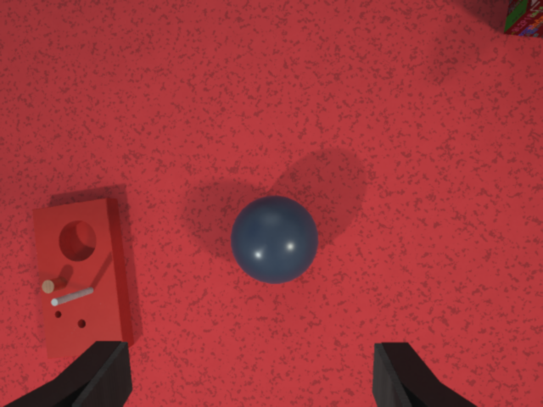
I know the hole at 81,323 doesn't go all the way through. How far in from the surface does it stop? Approx. 0.5 centimetres.
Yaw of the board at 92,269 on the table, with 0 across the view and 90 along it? Approx. 82°.
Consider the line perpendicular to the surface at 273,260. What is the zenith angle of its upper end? Approx. 23°.
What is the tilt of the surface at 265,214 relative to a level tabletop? Approx. 36°.
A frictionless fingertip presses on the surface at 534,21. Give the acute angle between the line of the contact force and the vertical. Approx. 90°.
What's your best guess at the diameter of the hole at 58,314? Approx. 0.5 centimetres.
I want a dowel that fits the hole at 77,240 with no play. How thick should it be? Approx. 3.1 centimetres.
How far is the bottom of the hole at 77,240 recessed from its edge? Approx. 1.2 centimetres.
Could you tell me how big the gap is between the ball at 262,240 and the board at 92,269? Approx. 9.4 centimetres.
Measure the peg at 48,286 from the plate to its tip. Approx. 1.3 centimetres.
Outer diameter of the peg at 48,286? Approx. 0.9 centimetres.
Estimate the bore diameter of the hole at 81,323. Approx. 0.7 centimetres.
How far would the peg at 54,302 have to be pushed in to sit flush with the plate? Approx. 3.5 centimetres.
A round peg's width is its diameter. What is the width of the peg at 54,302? Approx. 0.4 centimetres.
